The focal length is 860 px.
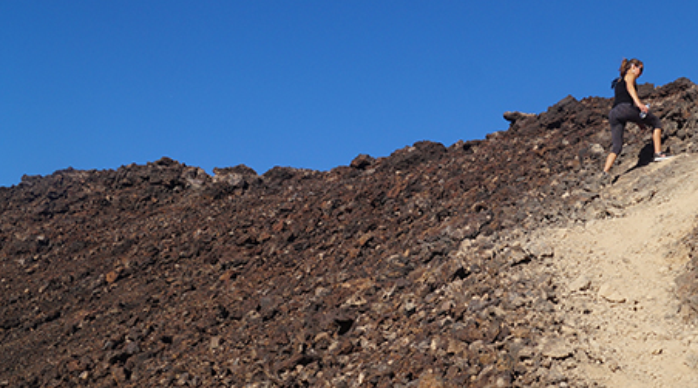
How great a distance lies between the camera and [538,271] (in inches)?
363

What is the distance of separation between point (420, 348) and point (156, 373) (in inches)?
126

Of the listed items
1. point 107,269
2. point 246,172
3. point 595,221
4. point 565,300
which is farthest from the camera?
point 246,172

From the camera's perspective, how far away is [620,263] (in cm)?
913

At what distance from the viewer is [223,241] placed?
45.2ft

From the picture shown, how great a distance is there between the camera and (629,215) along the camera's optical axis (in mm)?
10404

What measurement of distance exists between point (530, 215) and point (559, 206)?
1.48ft

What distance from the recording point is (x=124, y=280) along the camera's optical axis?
13291 millimetres

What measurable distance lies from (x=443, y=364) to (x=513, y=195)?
4.86 metres

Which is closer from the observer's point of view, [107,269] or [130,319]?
[130,319]

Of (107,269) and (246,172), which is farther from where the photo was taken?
(246,172)

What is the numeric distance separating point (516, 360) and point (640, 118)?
5.59 metres

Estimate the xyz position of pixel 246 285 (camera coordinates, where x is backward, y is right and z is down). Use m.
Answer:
(-11.73, -1.36, 1.23)

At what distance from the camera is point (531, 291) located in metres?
8.70

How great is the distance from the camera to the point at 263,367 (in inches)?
350

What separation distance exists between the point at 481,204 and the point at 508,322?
12.9ft

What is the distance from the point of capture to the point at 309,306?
33.0ft

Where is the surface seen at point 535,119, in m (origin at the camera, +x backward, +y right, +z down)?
(-15.59, 3.40, -1.35)

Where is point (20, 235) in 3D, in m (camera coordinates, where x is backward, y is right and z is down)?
(-16.25, -5.89, 0.78)

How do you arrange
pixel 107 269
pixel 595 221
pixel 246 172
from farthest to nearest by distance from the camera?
pixel 246 172 > pixel 107 269 > pixel 595 221

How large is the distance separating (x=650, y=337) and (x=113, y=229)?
10.9 m

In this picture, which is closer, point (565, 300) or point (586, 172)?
point (565, 300)

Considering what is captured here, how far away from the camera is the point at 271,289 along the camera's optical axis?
37.0 ft
